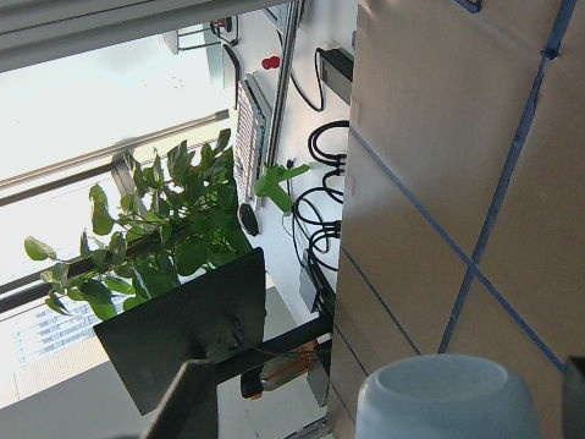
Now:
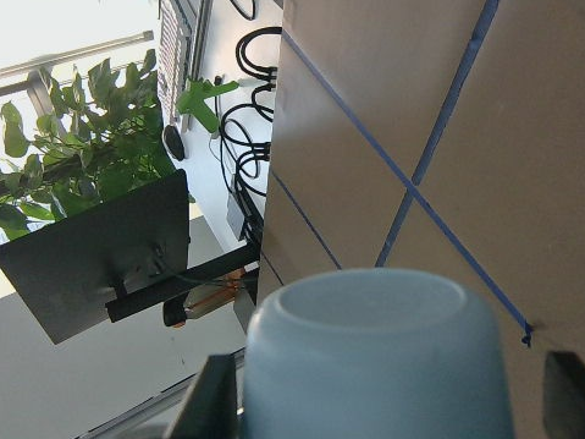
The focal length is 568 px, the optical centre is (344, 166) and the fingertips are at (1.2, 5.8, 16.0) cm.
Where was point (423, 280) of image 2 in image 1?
[478, 364]
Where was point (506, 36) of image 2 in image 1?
[543, 137]
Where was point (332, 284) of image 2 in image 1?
[415, 366]
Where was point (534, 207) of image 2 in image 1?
[581, 284]
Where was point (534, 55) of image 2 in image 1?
[568, 154]
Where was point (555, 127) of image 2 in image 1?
out of view
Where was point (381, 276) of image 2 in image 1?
[449, 361]
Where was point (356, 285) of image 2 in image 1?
[431, 367]
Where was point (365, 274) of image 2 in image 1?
[437, 359]
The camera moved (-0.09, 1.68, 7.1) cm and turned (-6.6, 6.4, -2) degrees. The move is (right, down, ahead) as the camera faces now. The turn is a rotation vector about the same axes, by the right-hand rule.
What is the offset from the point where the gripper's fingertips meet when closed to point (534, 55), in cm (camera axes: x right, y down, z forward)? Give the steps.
Same point in image 1: (568, 154)
Lens distortion: small
Corrected for the turn = (568, 154) rotated by (6.6, -6.4, 2) degrees = (500, 96)
Shift in y = 96 - 55 = 41 px
Pixels from centre = 96 - 166 = -70 px
Depth = (focal length · move down - pixels from centre · move ahead) / shift = (568 · 1.68 - (-70) · 7.1) / 41 = (954.24 - (-497)) / 41 = 1451.24 / 41 = 35.4 cm
Right of the camera = (x - centre x) · depth / focal length = (534 - 344) · 35.4 / 568 = 11.8 cm
Down from the camera = (y - centre y) · depth / focal length = (55 - 166) · 35.4 / 568 = -6.9 cm
From the fingertips = (right, down, depth) - fingertips = (11.8, -6.9, 35.4) - (1.2, 5.8, 16.0) = (10.6, -12.7, 19.4) cm
Between the fingers? no
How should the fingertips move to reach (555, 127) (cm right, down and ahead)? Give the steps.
Same point in image 1: out of view, so can't triangulate
Estimated depth ≈ 35.6 cm
Right of the camera = (x - centre x) · depth / focal length = (555 - 344) · 35.6 / 568 = 13.2 cm
Down from the camera = (y - centre y) · depth / focal length = (127 - 166) · 35.6 / 568 = -2.4 cm
From the fingertips = (right, down, depth) - fingertips = (13.2, -2.4, 35.6) - (1.2, 5.8, 16.0) = (12.0, -8.2, 19.6) cm
Between the fingers? no
